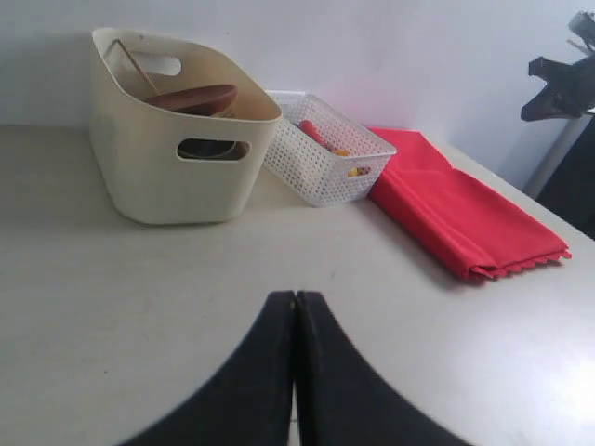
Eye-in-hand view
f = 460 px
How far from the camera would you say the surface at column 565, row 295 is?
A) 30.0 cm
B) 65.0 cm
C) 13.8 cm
B
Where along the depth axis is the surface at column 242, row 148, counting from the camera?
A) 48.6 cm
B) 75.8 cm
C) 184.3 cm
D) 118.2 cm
A
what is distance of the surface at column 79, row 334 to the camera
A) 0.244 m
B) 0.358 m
B
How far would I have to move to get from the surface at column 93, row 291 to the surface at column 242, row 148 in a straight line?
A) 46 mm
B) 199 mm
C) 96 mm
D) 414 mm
B
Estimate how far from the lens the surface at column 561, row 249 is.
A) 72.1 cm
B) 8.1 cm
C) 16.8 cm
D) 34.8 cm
A
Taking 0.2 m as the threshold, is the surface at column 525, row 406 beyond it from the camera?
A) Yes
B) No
A
